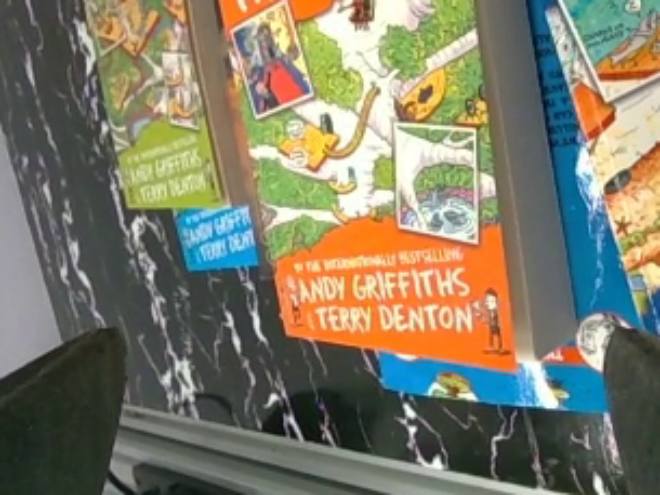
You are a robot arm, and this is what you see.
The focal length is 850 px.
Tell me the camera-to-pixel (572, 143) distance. 277 mm.
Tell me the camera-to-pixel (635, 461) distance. 130 mm.
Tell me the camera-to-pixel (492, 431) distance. 395 mm.
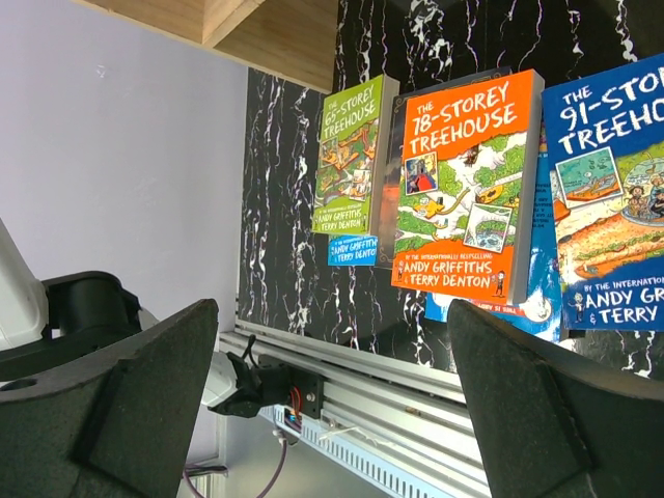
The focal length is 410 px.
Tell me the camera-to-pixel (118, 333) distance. 398 mm.
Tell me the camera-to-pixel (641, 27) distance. 326 mm.
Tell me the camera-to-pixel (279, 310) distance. 748 mm.
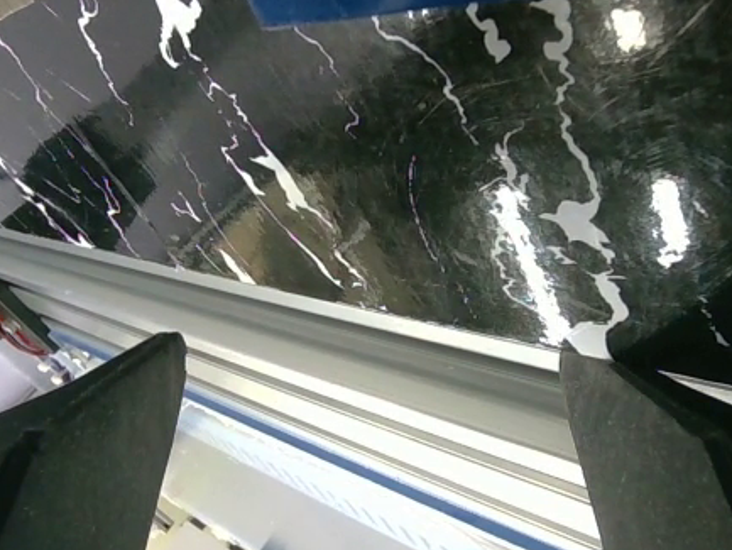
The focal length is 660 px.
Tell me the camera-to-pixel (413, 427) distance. 200 mm.
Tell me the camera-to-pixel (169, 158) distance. 164 mm.
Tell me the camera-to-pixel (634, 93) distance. 80 mm.
